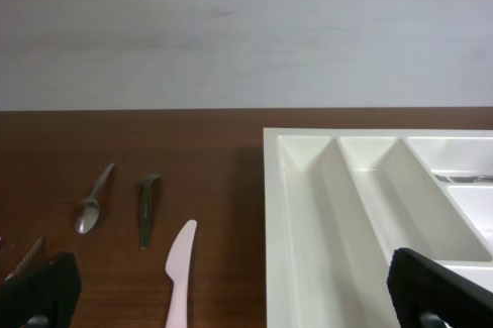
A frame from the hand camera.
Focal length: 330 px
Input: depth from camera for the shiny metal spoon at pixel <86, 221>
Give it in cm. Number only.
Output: 35.1
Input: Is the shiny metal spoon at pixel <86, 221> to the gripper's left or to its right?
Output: left
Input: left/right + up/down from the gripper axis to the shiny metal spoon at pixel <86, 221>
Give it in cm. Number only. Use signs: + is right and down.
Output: -16.1, 15.0
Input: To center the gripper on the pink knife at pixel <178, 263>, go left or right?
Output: left
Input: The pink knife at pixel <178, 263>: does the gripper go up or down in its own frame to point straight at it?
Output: down
